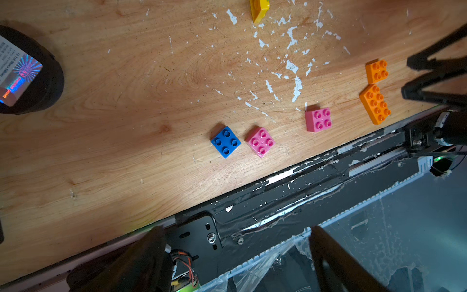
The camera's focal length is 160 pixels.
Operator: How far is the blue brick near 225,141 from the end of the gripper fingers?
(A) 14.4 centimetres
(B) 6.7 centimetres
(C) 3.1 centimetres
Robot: A
